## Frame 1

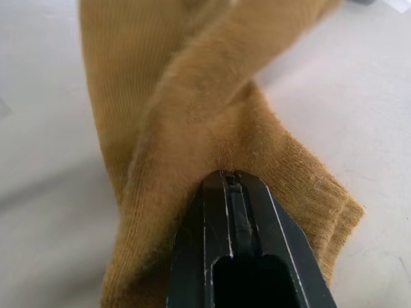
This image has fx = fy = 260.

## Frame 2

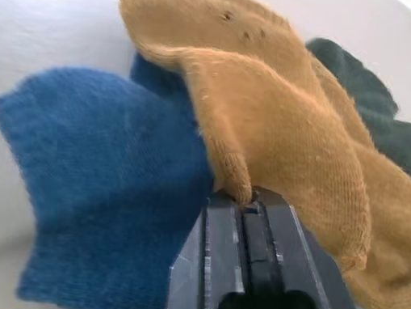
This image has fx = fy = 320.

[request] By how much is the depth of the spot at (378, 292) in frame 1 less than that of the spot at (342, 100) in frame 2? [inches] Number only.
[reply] 2.9
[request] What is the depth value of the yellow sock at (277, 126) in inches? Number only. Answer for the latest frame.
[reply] 4.4
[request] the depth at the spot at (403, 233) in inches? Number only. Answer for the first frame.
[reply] 4.1
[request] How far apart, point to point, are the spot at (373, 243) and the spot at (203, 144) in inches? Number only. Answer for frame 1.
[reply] 3.0
